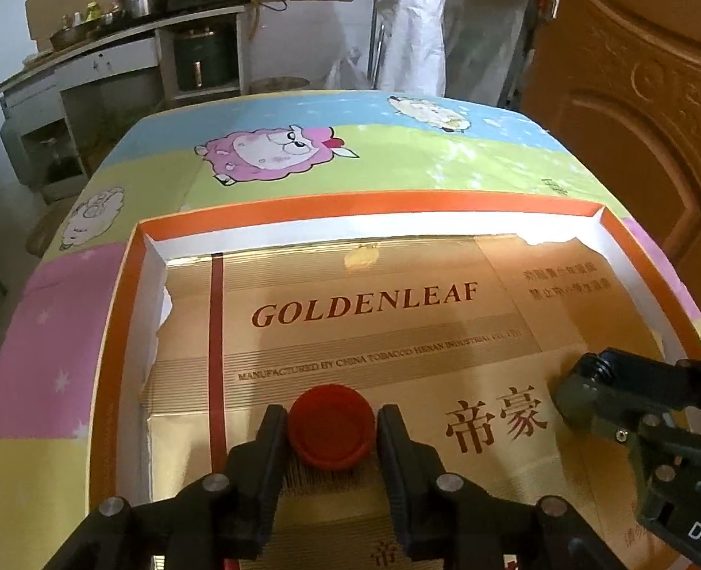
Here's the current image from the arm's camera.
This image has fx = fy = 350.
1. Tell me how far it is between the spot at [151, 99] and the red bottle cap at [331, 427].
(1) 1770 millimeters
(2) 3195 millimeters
1
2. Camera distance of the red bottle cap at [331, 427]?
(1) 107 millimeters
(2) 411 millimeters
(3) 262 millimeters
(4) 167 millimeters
1
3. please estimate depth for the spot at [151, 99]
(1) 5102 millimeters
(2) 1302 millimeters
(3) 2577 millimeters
2
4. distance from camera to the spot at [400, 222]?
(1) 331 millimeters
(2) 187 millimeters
2
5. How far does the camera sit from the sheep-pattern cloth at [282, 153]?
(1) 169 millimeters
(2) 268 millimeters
2
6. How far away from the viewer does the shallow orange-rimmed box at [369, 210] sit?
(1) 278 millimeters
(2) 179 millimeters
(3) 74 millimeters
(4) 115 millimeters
2
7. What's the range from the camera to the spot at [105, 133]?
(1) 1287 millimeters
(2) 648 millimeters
1
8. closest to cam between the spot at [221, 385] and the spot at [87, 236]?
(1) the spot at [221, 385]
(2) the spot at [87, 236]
1
